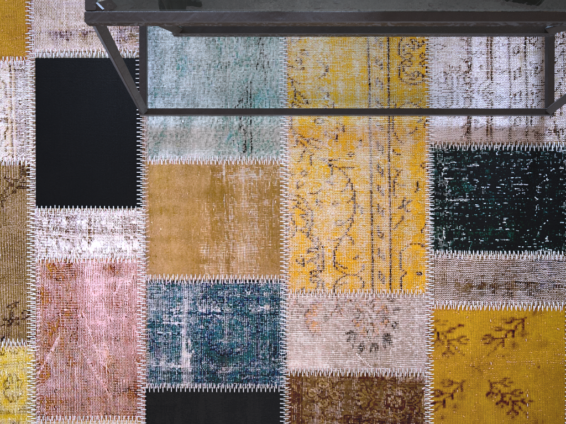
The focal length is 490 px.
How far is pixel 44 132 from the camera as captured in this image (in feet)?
3.34

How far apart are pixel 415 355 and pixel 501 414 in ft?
0.72

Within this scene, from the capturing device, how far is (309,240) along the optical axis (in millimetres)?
1019

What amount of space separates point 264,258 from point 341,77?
0.41m

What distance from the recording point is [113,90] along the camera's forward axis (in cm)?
102

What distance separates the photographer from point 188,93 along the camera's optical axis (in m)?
1.02

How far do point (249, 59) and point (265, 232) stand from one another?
36cm

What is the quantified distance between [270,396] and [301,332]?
15 centimetres

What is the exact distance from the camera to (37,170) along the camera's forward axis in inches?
40.1

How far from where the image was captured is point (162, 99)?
1.02 metres

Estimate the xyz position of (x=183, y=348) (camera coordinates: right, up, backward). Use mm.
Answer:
(-207, -279, -1022)

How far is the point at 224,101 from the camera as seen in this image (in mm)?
1019

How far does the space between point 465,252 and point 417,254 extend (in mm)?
100

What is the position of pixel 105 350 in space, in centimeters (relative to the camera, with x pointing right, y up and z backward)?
(-37, -28, -102)

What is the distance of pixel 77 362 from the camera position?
3.35 ft

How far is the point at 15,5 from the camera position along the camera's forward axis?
1016 millimetres

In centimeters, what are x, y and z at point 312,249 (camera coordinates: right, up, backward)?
(6, -7, -102)

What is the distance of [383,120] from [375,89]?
0.07m
